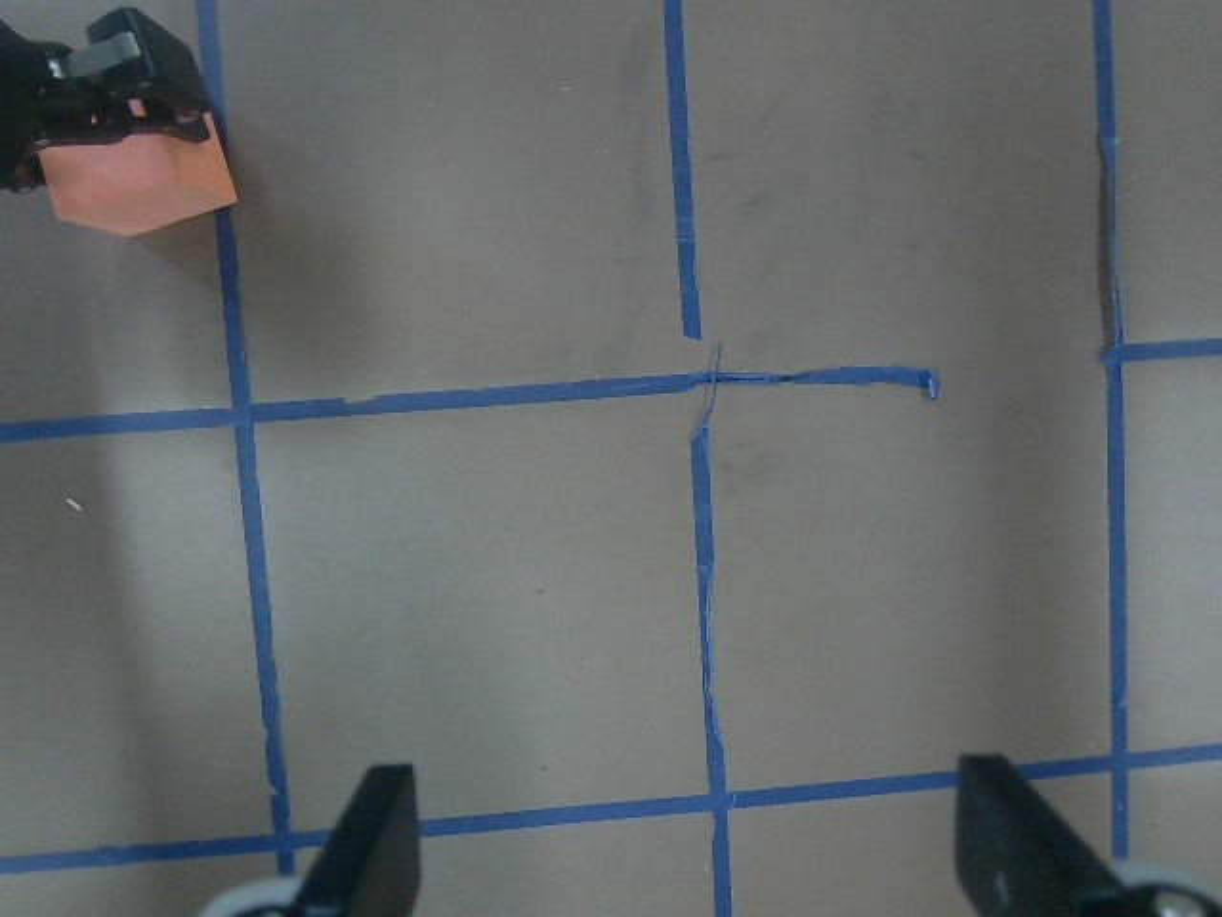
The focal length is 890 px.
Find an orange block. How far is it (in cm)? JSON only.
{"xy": [146, 182], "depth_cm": 40.3}
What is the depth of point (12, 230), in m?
0.459
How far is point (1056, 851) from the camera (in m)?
0.114
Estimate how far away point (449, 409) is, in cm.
48.2
